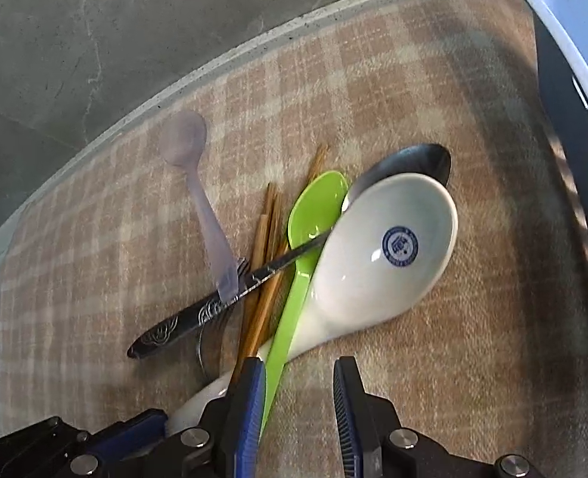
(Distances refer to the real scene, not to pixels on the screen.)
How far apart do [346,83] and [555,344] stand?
149 mm

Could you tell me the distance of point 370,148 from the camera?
156 mm

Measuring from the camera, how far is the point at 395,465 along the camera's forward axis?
0.066 meters

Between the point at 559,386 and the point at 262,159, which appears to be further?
the point at 262,159

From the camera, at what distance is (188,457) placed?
0.067 metres

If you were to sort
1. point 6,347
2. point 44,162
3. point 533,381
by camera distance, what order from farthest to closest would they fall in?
point 44,162 → point 6,347 → point 533,381

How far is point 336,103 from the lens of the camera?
0.173m

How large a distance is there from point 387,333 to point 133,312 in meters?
0.148

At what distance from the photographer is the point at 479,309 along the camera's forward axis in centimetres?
11.6

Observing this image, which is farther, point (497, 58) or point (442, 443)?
point (497, 58)

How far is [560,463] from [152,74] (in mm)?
404

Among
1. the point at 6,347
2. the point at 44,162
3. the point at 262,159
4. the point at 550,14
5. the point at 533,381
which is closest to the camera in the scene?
the point at 550,14

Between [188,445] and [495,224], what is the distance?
0.122m

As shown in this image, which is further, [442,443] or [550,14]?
[442,443]

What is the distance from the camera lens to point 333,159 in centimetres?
16.4

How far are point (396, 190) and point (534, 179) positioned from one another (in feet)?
0.192

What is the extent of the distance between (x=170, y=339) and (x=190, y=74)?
27.3 centimetres

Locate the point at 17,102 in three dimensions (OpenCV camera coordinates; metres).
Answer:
(-0.301, -0.159, 0.300)

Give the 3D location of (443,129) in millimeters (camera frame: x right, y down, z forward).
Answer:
(62, -46, 140)

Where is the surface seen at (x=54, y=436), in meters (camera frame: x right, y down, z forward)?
(-0.129, 0.101, 0.144)

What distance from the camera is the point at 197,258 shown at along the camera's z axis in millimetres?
186

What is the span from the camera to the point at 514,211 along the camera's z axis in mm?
118

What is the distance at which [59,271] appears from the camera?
263 mm
